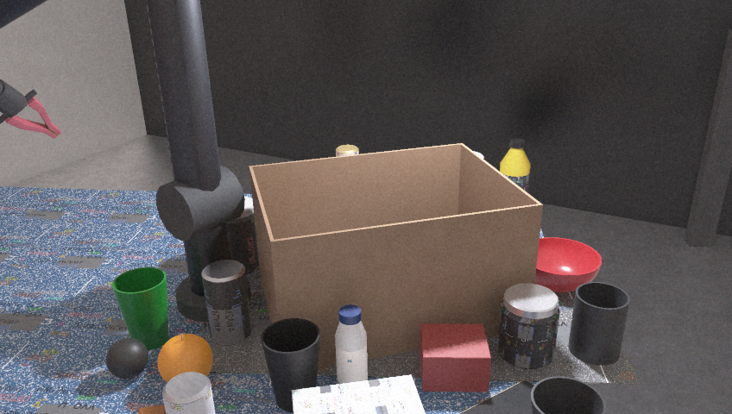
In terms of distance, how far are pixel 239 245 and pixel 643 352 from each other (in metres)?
1.892

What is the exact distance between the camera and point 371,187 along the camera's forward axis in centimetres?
117.0

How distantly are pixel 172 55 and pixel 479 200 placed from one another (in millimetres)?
574

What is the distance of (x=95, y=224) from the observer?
1.411 m

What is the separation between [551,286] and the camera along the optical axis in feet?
3.548

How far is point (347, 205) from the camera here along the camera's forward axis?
1171 millimetres

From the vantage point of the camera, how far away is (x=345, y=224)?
118.6cm

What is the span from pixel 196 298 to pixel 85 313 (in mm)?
206

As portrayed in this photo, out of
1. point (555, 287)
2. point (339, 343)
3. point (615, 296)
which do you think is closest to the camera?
point (339, 343)

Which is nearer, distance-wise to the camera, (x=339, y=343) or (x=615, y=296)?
(x=339, y=343)

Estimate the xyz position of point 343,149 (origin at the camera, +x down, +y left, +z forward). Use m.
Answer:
(-0.131, 0.052, 1.438)

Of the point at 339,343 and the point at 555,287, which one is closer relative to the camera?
the point at 339,343

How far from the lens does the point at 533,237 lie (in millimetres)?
943

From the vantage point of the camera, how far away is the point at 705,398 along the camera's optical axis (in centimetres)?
219.1

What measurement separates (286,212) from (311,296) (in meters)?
0.295

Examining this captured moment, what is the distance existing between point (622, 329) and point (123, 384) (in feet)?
2.399

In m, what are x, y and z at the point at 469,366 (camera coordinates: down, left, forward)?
(0.218, -0.141, 0.862)

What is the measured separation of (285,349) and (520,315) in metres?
0.334

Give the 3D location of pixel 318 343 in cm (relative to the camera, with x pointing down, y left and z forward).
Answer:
(18.0, 6.3, 82.7)

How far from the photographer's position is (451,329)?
0.918m

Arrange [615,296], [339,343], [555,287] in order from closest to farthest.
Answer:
[339,343] < [615,296] < [555,287]

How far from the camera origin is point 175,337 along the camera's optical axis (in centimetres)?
89.6
